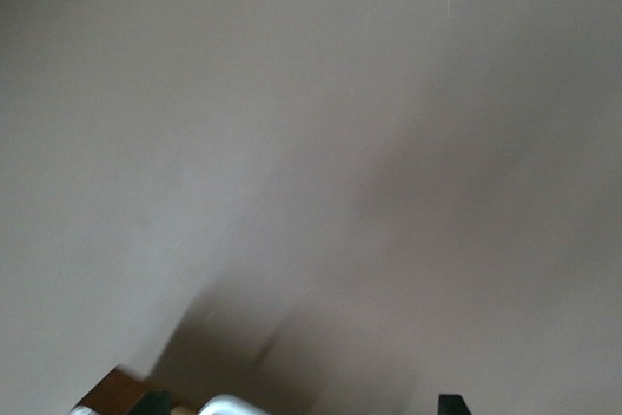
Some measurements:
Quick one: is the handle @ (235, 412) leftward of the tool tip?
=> Yes.
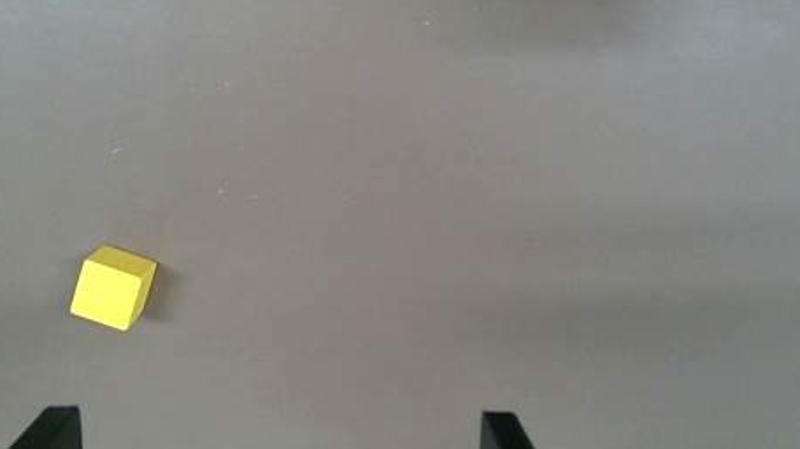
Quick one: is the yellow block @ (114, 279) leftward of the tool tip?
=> Yes.
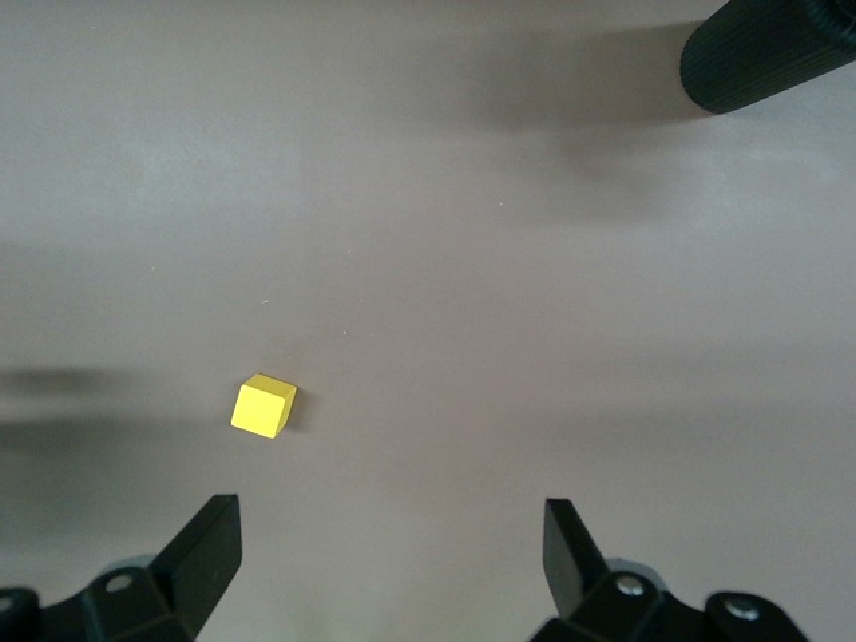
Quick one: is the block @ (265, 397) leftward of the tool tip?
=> Yes.
